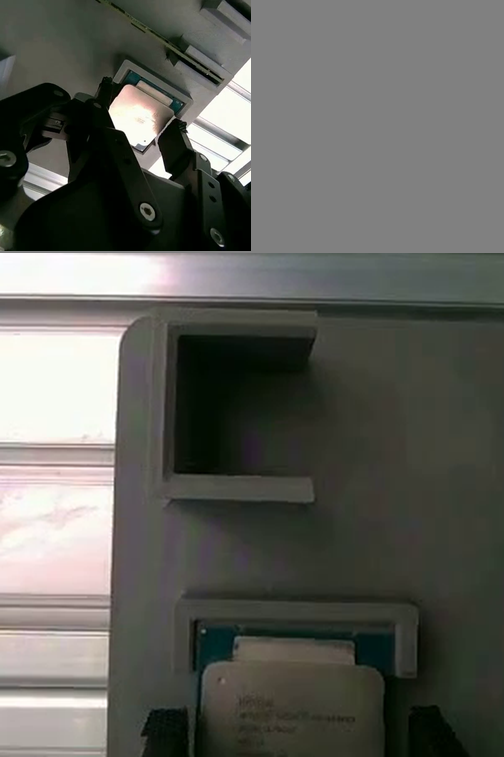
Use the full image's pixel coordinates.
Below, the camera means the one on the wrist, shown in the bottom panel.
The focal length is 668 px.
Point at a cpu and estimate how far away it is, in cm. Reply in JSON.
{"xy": [287, 740], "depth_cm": 15.3}
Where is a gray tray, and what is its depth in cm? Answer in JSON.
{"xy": [479, 566], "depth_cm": 17.0}
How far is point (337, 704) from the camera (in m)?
0.154
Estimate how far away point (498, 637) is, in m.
0.170
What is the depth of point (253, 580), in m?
0.169
